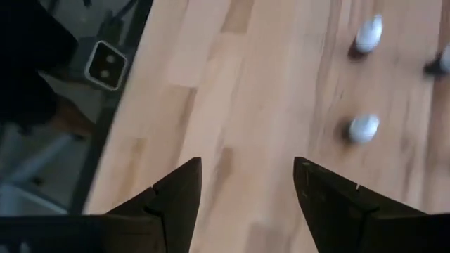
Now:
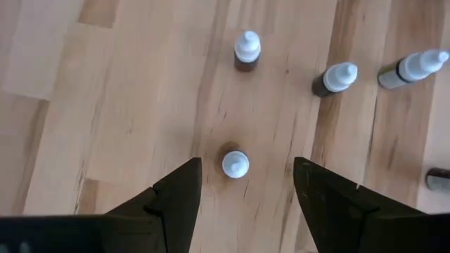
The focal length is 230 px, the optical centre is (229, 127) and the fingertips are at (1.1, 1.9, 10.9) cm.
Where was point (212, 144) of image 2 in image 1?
[331, 119]
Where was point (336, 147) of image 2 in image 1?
out of view
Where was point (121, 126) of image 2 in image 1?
[253, 106]
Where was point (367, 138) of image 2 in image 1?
out of view
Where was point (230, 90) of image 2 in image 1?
[345, 75]
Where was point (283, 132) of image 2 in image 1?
[397, 109]
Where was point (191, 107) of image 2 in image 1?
[311, 90]
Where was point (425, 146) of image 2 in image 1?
out of view
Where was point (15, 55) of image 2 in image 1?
[175, 57]
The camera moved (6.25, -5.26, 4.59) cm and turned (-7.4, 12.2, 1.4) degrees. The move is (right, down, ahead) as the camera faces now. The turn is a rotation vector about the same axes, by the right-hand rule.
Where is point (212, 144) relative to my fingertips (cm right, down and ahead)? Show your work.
In image 1: (331, 119)
Lens distortion: small
With the camera's turn undone = (331, 119) rotated by (7.4, -12.2, -1.4) degrees = (277, 89)
Parallax in x = 277 - 212 = 65 px
Pixels from centre = 277 - 229 = 48 px
Depth = (focal length · move right - pixels from centre · move ahead) / parallax = (230 · 6.25 - 48 · 4.59) / 65 = (1437.5 - 220.32) / 65 = 1217.18 / 65 = 18.7 cm
Right of the camera = (x - centre x) · depth / focal length = (212 - 229) · 18.7 / 230 = -1.4 cm
Down from the camera = (y - centre y) · depth / focal length = (144 - 127) · 18.7 / 230 = 1.4 cm
Offset = (right, down, depth) - fingertips = (-1.4, 1.4, 18.7) - (1.1, 1.9, 10.9) = (-2.5, -0.5, 7.8) cm
Would the fingertips close on that exact spot? no
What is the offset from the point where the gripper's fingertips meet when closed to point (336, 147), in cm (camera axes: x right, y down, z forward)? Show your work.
In image 1: out of view, so can't triangulate
Depth by eye ≈ 18.5 cm
Right of the camera = (x - centre x) · depth / focal length = (336 - 229) · 18.5 / 230 = 8.6 cm
Down from the camera = (y - centre y) · depth / focal length = (147 - 127) · 18.5 / 230 = 1.6 cm
Offset = (right, down, depth) - fingertips = (8.6, 1.6, 18.5) - (1.1, 1.9, 10.9) = (7.5, -0.3, 7.6) cm
Would the fingertips close on that exact spot? no
